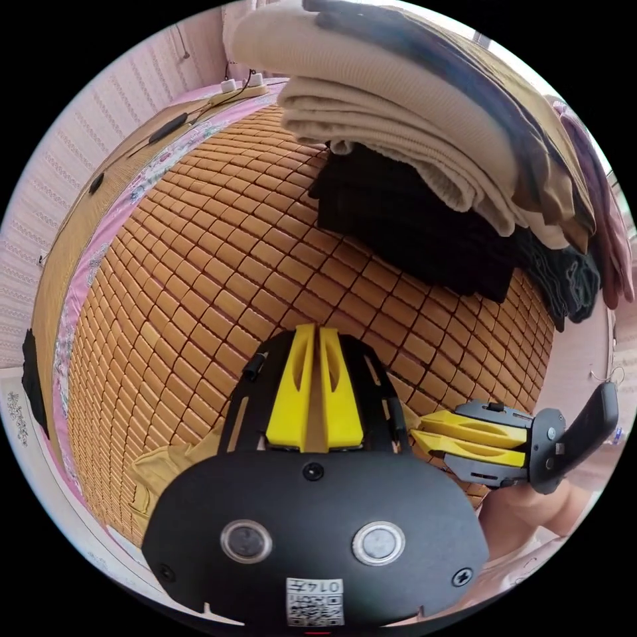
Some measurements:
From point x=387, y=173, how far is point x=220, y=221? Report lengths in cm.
20.1 cm
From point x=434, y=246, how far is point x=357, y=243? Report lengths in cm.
8.3 cm
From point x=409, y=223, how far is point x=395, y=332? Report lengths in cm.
10.5 cm
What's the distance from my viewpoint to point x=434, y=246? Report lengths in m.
0.150 m
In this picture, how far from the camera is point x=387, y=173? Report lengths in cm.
11.5 cm
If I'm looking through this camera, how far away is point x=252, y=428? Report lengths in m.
0.061 m
